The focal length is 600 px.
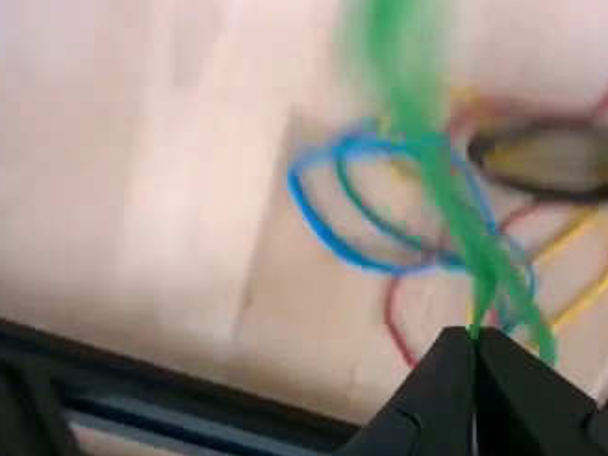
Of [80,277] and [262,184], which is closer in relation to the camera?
[262,184]

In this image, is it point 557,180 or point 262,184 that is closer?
point 557,180

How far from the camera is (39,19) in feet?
0.625

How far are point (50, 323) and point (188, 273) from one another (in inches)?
2.24

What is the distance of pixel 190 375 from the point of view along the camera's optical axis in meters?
0.229

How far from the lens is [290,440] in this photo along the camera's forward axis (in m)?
0.216

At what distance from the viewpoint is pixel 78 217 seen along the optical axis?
21.3cm

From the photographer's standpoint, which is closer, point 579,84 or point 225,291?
point 579,84

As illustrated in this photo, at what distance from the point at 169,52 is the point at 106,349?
11.1 cm

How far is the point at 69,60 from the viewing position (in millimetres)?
193

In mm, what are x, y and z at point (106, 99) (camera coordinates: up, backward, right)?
(39, -196, -59)

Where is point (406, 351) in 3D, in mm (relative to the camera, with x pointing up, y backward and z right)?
(-44, -210, 37)

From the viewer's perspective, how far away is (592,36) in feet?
0.537

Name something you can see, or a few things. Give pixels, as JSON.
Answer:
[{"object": "green rubber band", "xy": [419, 130]}]

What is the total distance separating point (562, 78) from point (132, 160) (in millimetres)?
135

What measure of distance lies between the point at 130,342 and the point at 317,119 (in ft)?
0.356

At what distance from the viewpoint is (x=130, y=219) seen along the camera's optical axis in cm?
21.0

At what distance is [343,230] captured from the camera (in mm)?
198
